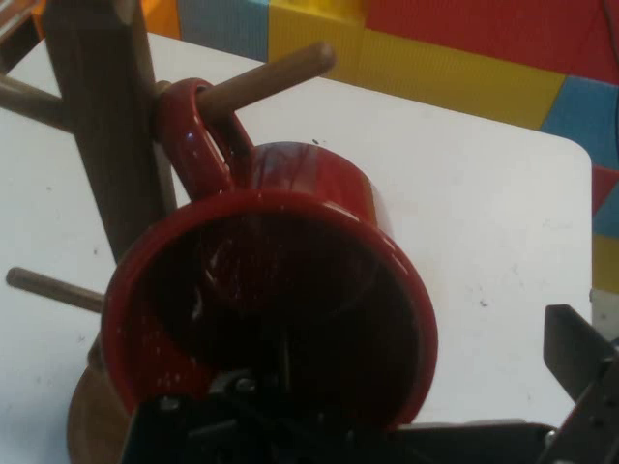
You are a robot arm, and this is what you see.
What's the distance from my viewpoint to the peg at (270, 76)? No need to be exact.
0.18 metres
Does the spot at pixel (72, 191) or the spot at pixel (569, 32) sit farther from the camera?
the spot at pixel (569, 32)
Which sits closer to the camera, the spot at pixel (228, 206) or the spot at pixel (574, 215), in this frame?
the spot at pixel (228, 206)
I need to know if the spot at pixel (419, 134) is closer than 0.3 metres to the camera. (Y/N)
N
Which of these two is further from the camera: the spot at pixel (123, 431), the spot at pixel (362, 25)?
the spot at pixel (362, 25)
